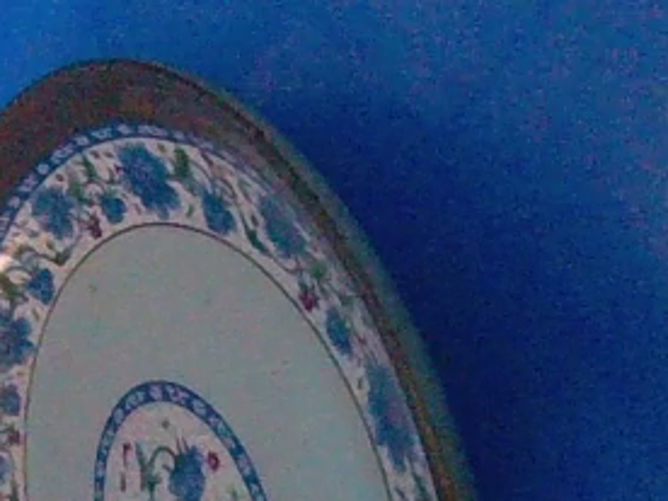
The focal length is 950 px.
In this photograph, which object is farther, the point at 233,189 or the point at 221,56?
the point at 221,56

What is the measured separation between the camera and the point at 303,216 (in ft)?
0.386

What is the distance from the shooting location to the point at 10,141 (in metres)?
0.163

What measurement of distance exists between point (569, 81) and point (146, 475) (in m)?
0.097

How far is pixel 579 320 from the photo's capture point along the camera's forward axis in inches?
4.61

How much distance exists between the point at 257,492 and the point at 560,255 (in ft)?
0.196

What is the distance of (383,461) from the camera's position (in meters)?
0.122

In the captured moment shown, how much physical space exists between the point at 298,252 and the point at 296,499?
3.8 cm

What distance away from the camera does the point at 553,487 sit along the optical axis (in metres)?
0.121

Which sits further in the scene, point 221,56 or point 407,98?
point 221,56

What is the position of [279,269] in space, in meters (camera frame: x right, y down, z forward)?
(-0.008, 0.003, 0.133)

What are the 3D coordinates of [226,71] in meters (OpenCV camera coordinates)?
(-0.017, -0.029, 0.154)

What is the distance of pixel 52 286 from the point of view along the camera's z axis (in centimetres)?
17.2

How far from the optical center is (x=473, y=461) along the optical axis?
12.8 centimetres

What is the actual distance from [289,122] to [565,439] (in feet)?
0.205

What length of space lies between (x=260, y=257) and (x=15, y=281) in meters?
0.065

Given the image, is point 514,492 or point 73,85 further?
point 73,85

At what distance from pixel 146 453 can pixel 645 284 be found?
0.297 feet

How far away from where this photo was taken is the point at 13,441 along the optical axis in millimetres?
187

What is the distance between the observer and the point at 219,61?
15.5 cm

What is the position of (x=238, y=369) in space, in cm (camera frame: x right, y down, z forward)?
(-1.5, 1.8, 14.4)
